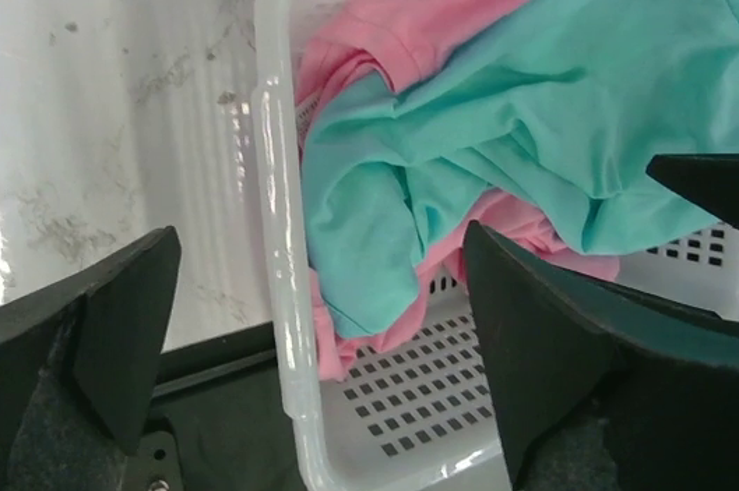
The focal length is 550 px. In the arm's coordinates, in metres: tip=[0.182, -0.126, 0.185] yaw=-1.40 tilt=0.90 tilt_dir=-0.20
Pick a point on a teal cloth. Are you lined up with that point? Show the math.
Teal cloth: pixel (632, 62)
Where the gripper would land if lowered straight down: (193, 189)
Error right in the image ≈ 0.256 m
Error up in the image ≈ 0.075 m
Image right, in the arm's axes = (cos(yaw), sin(yaw)) = (cos(-1.40), sin(-1.40)) = (0.170, -0.985)
Image up, in the arm's axes = (-sin(yaw), cos(yaw)) = (0.985, 0.170)
Move = error right * image right + error up * image up = 0.256 * (0.170, -0.985) + 0.075 * (0.985, 0.170) = (0.117, -0.239) m
Target = tip + move = (0.182, -0.126) + (0.117, -0.239) = (0.299, -0.365) m
Length of the move = sqrt(0.117^2 + (-0.239)^2) = 0.266 m
Lined up (within 0.02 m)? 0.266 >= 0.02, so no
